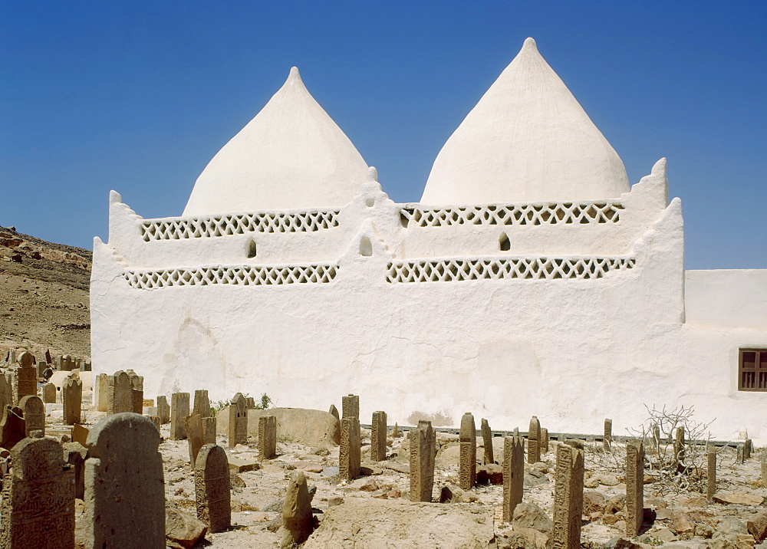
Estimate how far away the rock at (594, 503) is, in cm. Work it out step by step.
Opposite edges: (585, 491), (585, 515)
True size: about 24.5 cm
Apparent size = 515 - 491 = 24 px
Focal length: about 860 px
Distance = focal length * true size / apparent size = 860 * 24.5 / 24 = 877.9 cm
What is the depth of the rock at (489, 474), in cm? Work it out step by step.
Opposite edges: (476, 474), (502, 474)
True size: about 30.6 cm
Apparent size = 502 - 476 = 26 px
Distance = focal length * true size / apparent size = 860 * 30.6 / 26 = 1012.2 cm
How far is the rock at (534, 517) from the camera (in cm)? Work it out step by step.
Opposite edges: (511, 521), (551, 521)
True size: about 34.5 cm
Apparent size = 551 - 511 = 40 px
Distance = focal length * true size / apparent size = 860 * 34.5 / 40 = 741.8 cm
